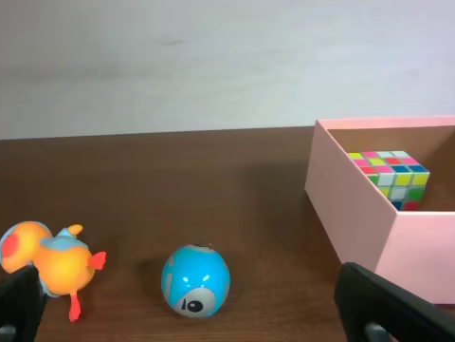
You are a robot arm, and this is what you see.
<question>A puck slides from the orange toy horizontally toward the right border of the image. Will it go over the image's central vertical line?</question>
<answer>Yes</answer>
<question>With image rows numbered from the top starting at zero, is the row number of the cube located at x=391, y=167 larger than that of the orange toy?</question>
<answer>No</answer>
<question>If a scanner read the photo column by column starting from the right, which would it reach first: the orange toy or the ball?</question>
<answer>The ball</answer>
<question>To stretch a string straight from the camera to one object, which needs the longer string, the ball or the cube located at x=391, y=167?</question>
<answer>The cube</answer>
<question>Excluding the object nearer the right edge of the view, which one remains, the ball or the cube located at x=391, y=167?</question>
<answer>The ball</answer>
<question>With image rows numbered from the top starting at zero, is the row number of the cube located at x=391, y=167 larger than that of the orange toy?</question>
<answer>No</answer>
